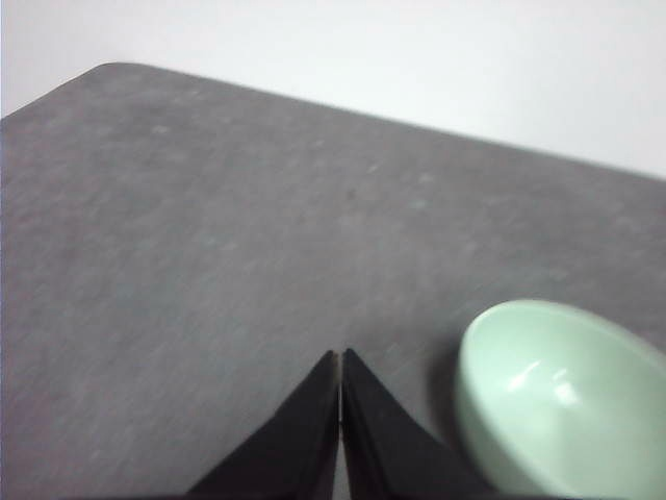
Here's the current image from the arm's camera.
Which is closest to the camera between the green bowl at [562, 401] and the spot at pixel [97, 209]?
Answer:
green bowl at [562, 401]
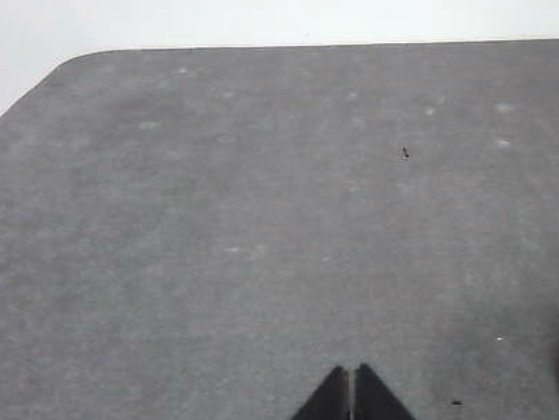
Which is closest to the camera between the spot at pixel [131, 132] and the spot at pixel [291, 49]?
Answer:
spot at pixel [131, 132]
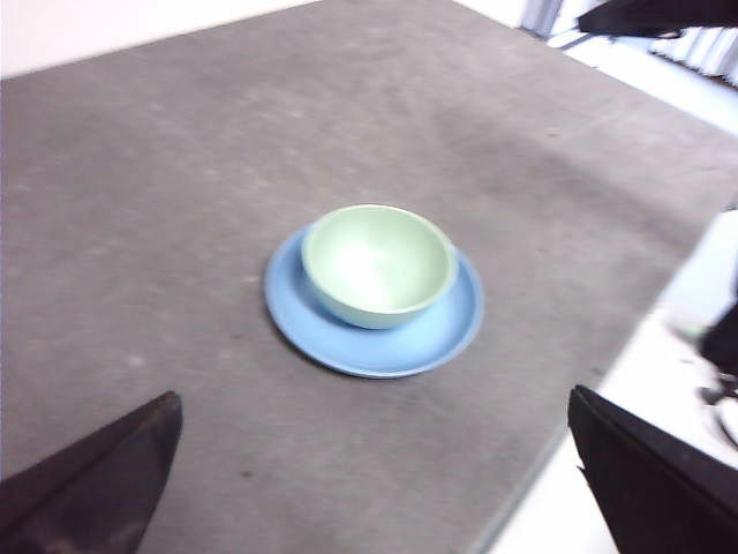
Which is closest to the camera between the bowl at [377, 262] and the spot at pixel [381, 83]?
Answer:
bowl at [377, 262]
